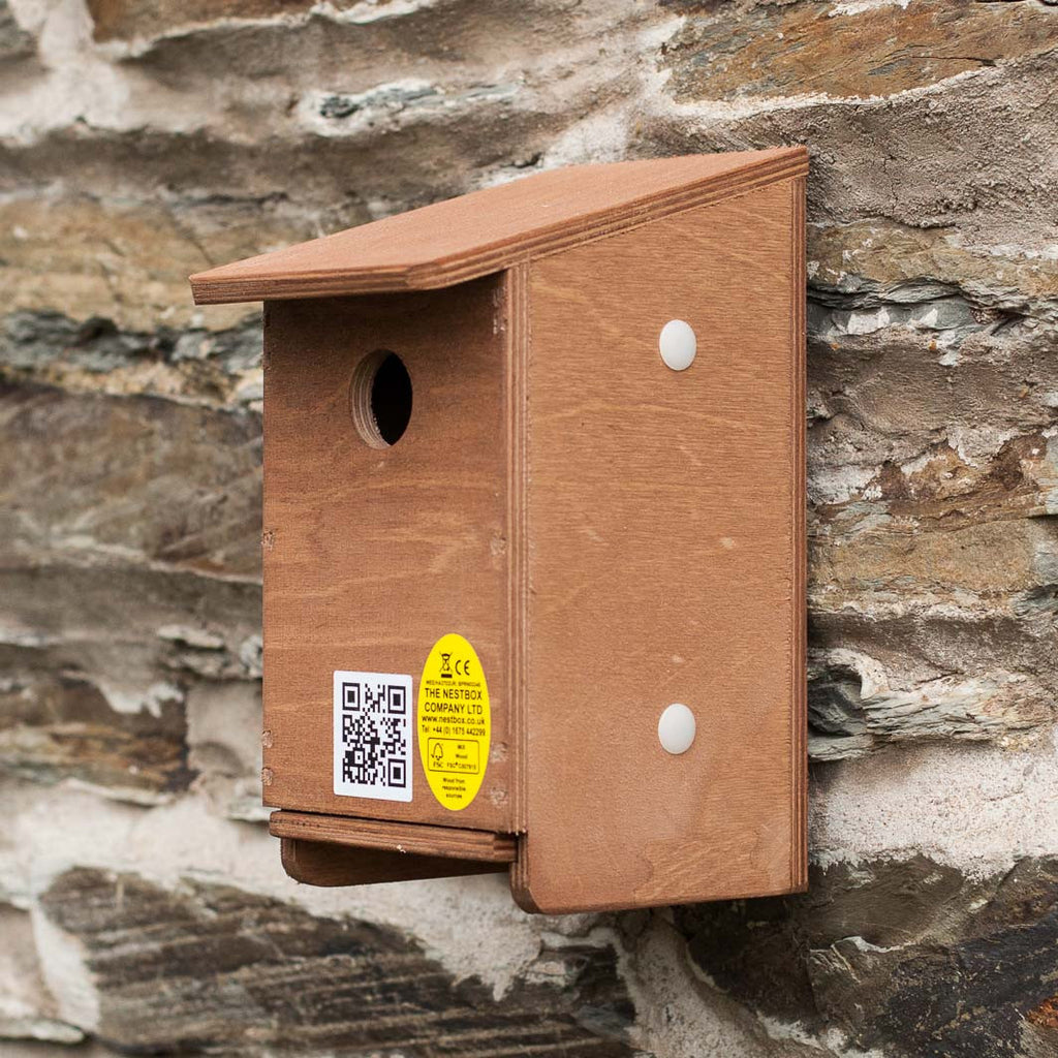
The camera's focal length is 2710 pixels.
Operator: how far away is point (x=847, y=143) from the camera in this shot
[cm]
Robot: 95
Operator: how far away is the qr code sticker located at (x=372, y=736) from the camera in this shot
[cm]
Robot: 89
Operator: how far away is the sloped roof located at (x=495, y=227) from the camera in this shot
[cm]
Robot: 87
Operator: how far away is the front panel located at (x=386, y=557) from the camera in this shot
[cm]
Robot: 89
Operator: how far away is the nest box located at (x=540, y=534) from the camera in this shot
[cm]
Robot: 86
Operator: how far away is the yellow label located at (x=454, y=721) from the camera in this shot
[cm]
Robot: 87
